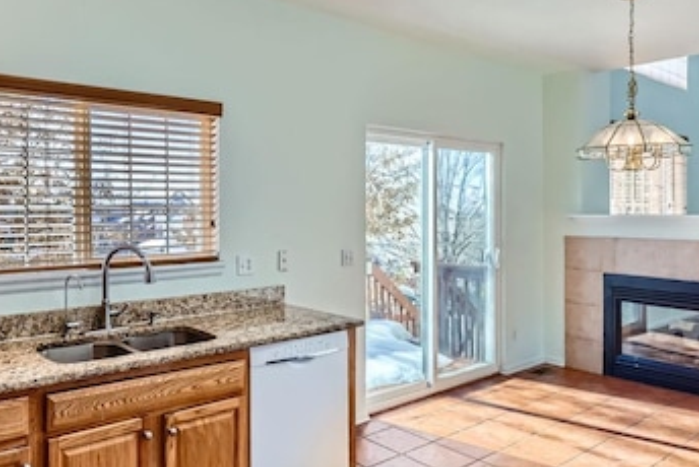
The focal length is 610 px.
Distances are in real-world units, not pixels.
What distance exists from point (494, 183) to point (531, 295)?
109 cm

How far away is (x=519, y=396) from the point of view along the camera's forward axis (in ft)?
15.8

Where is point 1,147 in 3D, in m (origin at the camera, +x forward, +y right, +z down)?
(2.25, -1.41, -0.35)

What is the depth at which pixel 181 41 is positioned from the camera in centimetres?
288

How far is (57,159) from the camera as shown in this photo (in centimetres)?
244

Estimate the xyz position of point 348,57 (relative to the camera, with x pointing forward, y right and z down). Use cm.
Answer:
(381, -2, -110)

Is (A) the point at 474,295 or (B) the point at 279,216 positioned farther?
(A) the point at 474,295

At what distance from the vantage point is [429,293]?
4675 mm

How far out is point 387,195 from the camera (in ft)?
14.2

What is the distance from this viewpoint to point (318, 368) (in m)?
2.84

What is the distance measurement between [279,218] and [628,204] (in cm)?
432

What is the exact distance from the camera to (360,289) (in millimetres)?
3975

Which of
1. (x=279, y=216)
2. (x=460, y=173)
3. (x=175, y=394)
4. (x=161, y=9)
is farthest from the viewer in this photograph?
(x=460, y=173)

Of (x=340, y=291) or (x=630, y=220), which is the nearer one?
(x=340, y=291)

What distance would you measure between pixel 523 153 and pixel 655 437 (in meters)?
2.29

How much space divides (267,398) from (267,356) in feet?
0.60

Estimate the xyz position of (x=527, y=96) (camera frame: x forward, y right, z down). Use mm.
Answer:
(5451, 1435, -1163)

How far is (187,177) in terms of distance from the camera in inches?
116

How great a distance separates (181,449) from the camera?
2348 millimetres

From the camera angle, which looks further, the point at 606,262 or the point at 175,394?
the point at 606,262

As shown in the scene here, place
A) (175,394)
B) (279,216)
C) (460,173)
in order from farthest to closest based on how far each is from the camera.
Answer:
(460,173), (279,216), (175,394)

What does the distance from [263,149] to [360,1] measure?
1.00 metres

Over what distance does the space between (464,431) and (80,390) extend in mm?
2666
